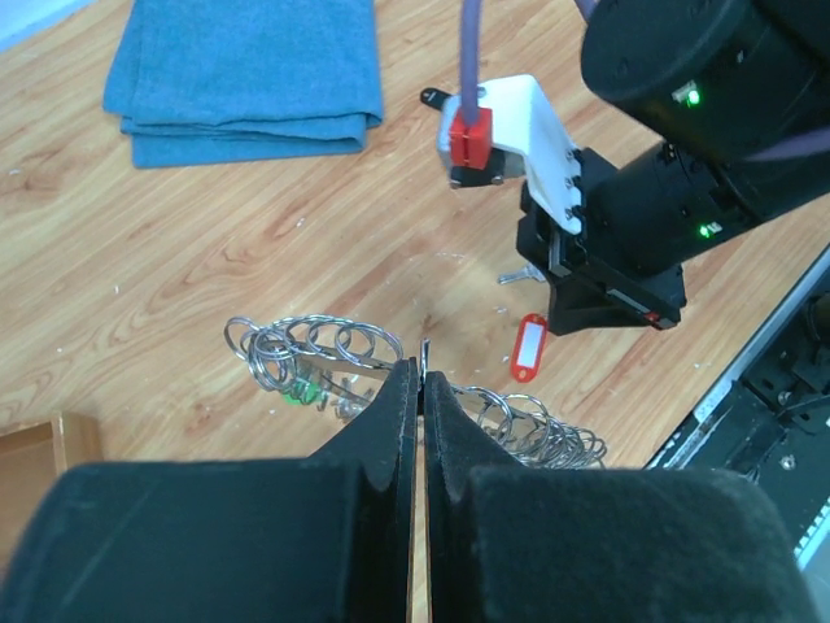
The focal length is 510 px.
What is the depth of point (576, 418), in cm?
41.0
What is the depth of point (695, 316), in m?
0.445
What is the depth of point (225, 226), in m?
0.452
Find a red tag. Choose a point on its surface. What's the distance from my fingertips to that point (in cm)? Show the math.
Where the fingertips would meet: at (420, 379), depth ≈ 14.9 cm
Red tag: at (525, 360), depth ≈ 34.7 cm
Forward = object depth - fingertip depth = 34.7 - 14.9 = 19.8 cm
Right of the fingertips ≈ 7.1 cm
Down from the fingertips ≈ 1.1 cm
Distance = √(forward² + right² + down²) = √(19.8² + 7.1² + 1.1²) = 21.1 cm
